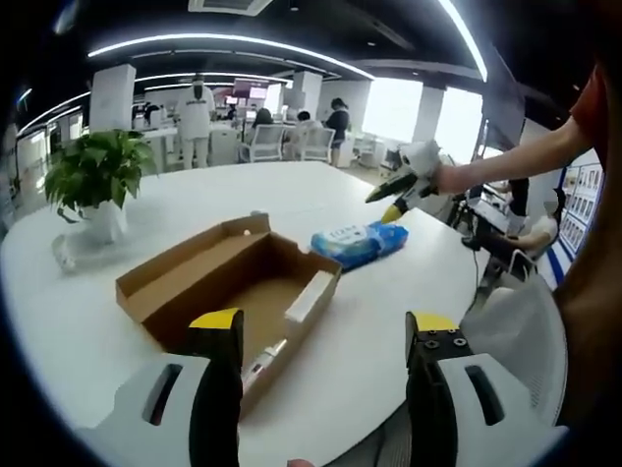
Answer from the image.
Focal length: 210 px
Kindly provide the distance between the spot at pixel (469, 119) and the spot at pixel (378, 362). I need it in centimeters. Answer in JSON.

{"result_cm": 544.1}

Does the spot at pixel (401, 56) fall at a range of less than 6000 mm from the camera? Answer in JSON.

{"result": true}

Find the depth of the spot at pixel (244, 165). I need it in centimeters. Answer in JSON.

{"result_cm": 107.1}

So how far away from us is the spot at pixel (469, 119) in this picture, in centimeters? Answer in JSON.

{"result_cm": 324.5}

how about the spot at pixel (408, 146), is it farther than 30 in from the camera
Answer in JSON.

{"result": false}

